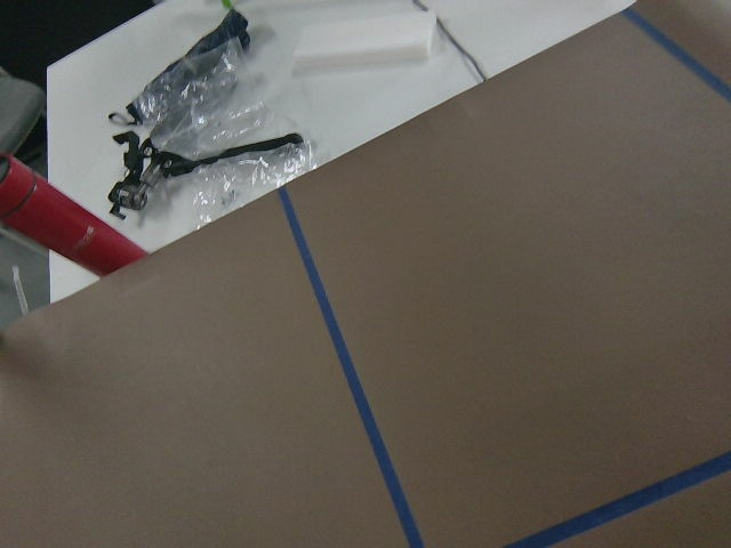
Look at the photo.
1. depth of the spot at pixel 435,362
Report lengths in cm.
37.7
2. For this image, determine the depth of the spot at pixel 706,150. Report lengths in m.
0.383
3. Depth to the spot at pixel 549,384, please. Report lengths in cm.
34.7
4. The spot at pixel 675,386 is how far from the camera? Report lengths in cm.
32.3
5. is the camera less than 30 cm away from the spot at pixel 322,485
Nope
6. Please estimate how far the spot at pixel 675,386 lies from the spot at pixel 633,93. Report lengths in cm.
23.5
